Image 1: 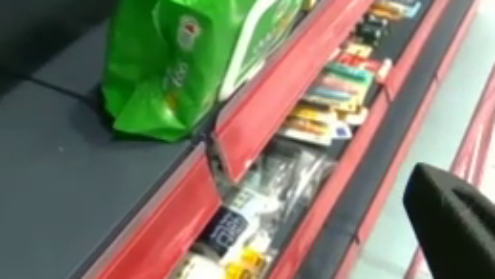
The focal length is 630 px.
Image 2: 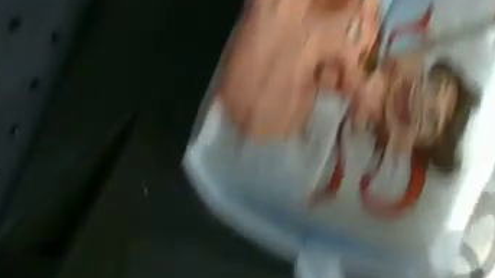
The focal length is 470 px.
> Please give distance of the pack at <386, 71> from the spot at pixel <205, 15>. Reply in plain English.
Close to 153 mm.
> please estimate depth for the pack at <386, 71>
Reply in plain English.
Estimated at 104 mm.
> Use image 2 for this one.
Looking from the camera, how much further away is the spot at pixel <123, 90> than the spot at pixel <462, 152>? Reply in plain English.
Around 155 mm deeper.
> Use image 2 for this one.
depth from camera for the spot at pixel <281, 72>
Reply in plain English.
Around 113 mm.
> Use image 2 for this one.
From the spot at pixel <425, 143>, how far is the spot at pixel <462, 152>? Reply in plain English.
About 8 mm apart.
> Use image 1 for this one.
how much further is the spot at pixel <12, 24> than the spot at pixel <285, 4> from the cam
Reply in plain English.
Something like 88 mm.
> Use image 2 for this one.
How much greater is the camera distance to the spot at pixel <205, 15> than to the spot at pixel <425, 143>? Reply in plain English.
Roughly 140 mm farther from the camera.
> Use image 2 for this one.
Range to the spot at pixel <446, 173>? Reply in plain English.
It's 98 mm away.
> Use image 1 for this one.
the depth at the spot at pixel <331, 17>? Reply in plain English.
Estimated at 592 mm.
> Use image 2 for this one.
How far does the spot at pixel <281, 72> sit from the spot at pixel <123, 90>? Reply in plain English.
I'd say 156 mm.
